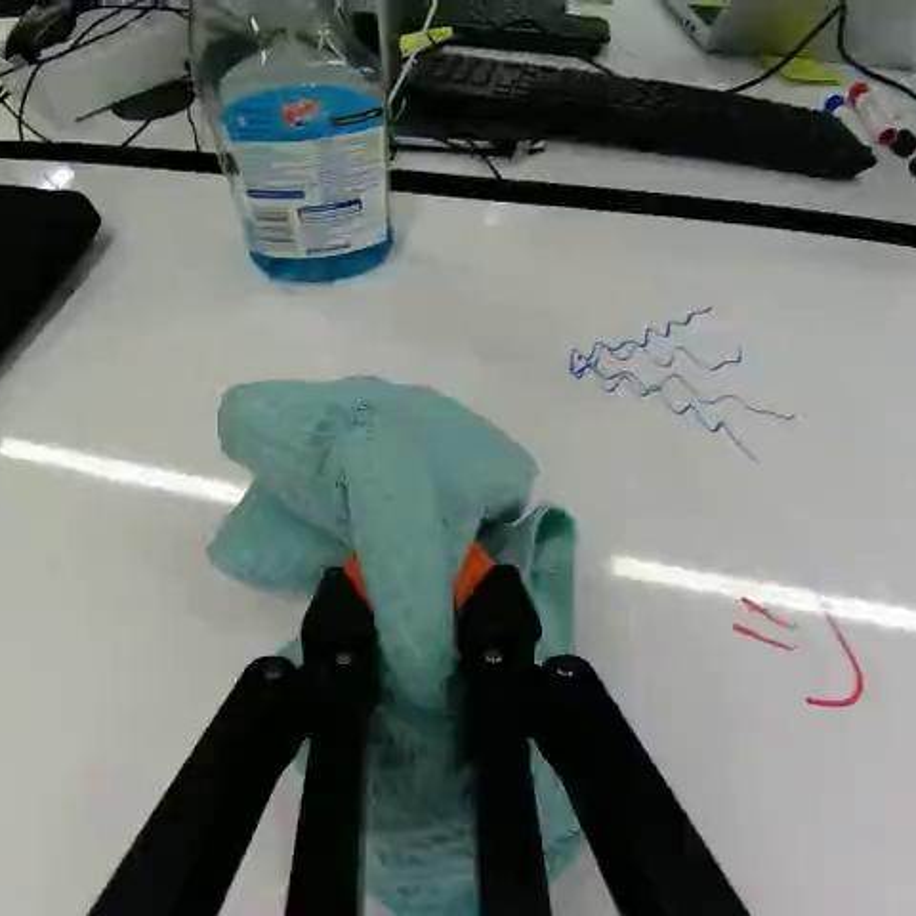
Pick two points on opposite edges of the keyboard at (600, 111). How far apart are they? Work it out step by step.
Physical span ≈ 43.2 cm
Endpoints: (405, 88), (860, 142)
Span in pixels = √((860 - 405)² + (142 - 88)²) = 458 px
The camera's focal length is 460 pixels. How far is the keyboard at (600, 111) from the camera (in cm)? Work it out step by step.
Depth = focal length × physical span / span in pixels = 460 × 43.2 / 458 = 43.4 cm
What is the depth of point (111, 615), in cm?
22.5
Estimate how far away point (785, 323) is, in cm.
33.1
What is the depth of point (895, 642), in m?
0.219
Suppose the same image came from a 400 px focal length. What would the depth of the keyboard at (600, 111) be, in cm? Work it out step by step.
Depth = focal length × physical span / span in pixels = 400 × 43.2 / 458 = 37.7 cm
